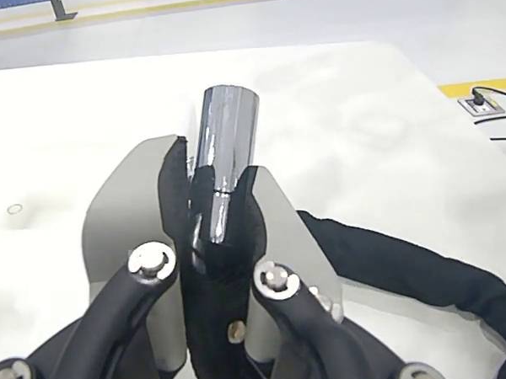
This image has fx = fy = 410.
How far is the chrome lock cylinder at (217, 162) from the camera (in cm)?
13.4
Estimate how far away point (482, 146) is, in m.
0.360
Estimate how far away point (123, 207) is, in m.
0.099
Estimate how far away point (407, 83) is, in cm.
46.1
